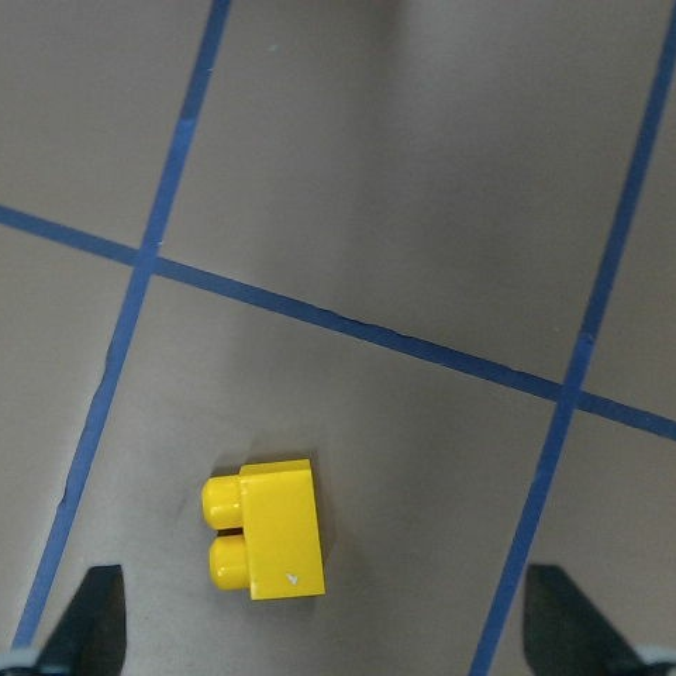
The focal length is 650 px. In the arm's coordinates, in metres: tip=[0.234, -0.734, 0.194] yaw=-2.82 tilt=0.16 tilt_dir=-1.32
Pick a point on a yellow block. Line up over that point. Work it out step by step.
Yellow block: at (268, 530)
Spot straight below the gripper: (302, 470)
Error right in the image ≈ -0.017 m
Error up in the image ≈ -0.030 m
Image right, in the arm's axes = (cos(yaw), sin(yaw)) = (cos(-2.82), sin(-2.82)) = (-0.949, -0.316)
Image up, in the arm's axes = (-sin(yaw), cos(yaw)) = (0.316, -0.949)
Move = error right · image right + error up · image up = -0.017 · (-0.949, -0.316) + (-0.030) · (0.316, -0.949) = (0.007, 0.034) m
Target = tip + move = (0.234, -0.734) + (0.007, 0.034) = (0.241, -0.700) m
Distance to move = √(0.007² + 0.034²) = 0.035 m
Already lined up (within 0.02 m)? 0.035 ≥ 0.02, so no
